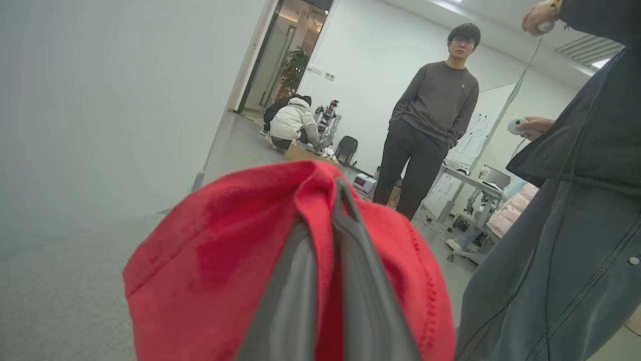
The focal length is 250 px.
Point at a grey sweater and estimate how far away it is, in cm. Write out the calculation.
Position in the image: (433, 115)
Endpoints: (424, 132), (450, 67)
Size in the image = √((450 − 424)² + (132 − 67)²) = 70 px
True size ≈ 52.5 cm
Distance = focal length × true size / size in the image = 250 × 52.5 / 70 = 187.5 cm
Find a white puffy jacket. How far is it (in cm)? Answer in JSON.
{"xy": [293, 123], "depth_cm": 312.0}
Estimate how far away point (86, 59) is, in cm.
51.2
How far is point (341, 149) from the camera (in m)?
4.375
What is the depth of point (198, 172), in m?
1.128
